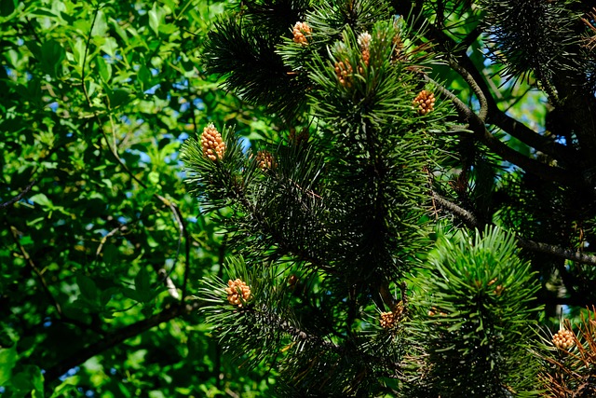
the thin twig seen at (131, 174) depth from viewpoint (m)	1.45
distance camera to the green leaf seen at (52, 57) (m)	1.30
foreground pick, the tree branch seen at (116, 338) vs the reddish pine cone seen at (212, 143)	reddish pine cone
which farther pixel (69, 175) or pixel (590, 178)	pixel (69, 175)
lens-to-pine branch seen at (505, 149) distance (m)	1.00
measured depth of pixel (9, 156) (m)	1.63
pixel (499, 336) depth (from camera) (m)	0.81
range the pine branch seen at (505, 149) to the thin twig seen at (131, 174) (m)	0.64
